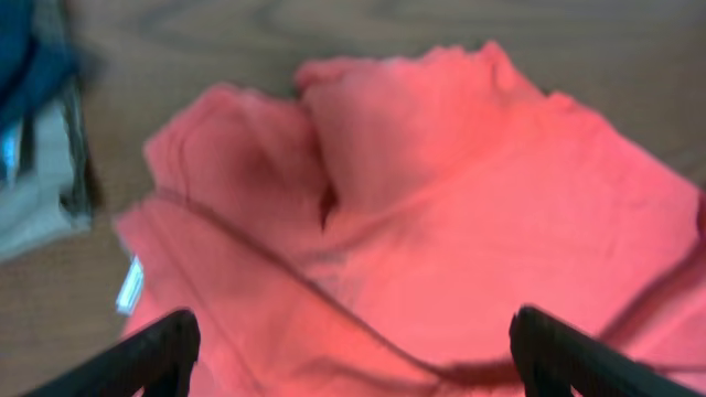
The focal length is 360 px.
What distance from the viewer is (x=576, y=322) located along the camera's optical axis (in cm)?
26.9

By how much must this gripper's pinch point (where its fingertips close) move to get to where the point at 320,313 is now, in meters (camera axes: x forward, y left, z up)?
(0.142, 0.022, -0.042)

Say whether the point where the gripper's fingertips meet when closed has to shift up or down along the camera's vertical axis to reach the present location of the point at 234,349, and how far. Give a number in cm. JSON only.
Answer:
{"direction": "down", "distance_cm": 5.8}

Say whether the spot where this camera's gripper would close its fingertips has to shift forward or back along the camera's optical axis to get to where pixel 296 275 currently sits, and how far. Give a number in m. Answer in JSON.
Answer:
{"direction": "forward", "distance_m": 0.146}

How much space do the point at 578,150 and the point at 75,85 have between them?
40.0 cm

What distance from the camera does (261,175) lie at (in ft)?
0.824

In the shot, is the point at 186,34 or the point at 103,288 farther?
the point at 186,34

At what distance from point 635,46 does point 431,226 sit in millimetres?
308

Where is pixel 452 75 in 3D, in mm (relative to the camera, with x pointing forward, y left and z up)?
(297, -80, 103)

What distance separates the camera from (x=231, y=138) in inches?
9.99

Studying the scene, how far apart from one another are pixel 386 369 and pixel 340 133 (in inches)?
6.32

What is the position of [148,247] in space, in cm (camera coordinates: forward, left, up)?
(22.2, 12.9, -3.0)

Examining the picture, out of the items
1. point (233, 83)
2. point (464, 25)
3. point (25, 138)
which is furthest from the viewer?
point (464, 25)

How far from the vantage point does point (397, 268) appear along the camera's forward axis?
25.6cm

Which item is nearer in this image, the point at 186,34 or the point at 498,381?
the point at 498,381

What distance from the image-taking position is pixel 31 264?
0.711ft

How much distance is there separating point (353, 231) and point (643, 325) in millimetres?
240

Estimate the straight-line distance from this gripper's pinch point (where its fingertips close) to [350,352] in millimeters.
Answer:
153

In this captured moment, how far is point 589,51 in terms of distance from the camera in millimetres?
352

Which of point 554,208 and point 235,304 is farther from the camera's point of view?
point 554,208

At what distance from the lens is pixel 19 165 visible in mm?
202

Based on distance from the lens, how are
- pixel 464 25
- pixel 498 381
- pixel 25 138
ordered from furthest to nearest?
pixel 464 25 → pixel 498 381 → pixel 25 138

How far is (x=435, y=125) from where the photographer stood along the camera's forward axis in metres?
0.284

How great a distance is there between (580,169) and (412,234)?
16.8 centimetres

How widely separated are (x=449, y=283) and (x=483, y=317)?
3.4 centimetres

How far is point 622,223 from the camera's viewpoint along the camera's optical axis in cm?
30.1

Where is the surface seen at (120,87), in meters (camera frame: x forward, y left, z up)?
(0.257, 0.170, 0.081)
